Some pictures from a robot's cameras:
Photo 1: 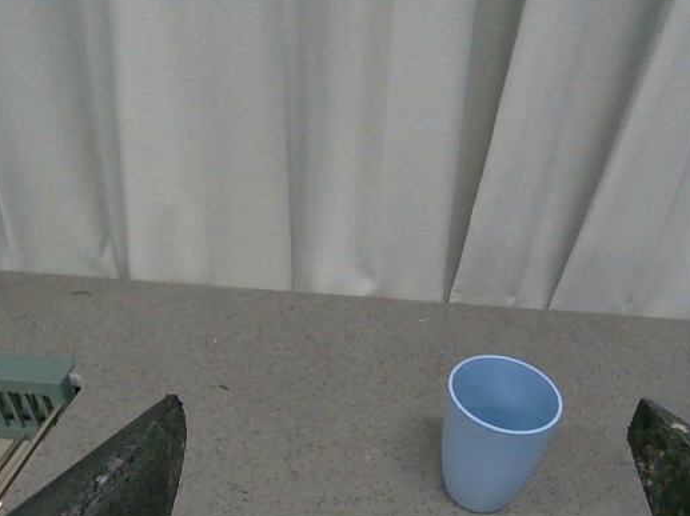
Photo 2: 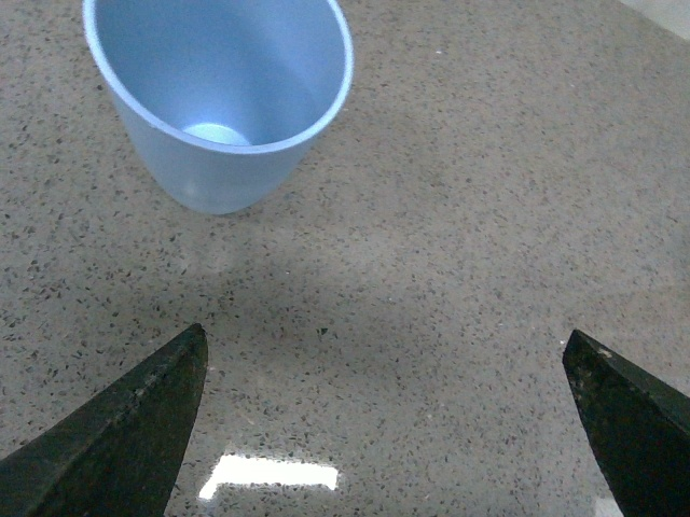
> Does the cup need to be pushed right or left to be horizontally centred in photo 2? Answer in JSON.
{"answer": "right"}
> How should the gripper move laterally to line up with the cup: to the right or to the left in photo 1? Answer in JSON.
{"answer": "right"}
